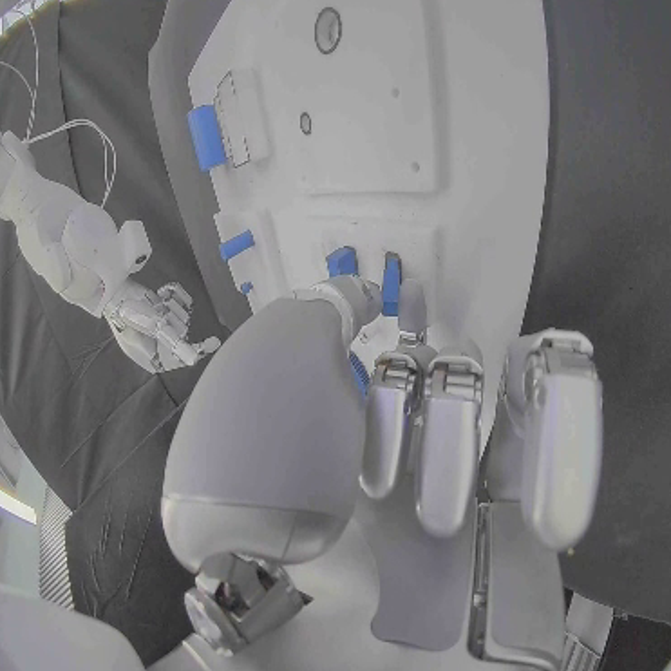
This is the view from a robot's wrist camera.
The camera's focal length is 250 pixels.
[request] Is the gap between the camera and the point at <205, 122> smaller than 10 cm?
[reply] nope
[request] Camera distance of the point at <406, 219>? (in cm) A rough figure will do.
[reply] Approximately 13 cm.
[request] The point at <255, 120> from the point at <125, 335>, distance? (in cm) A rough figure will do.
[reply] ~29 cm
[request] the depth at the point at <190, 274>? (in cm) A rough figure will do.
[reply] Roughly 111 cm.
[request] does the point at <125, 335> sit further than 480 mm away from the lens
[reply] nope
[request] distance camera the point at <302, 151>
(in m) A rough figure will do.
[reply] Its depth is about 0.15 m.
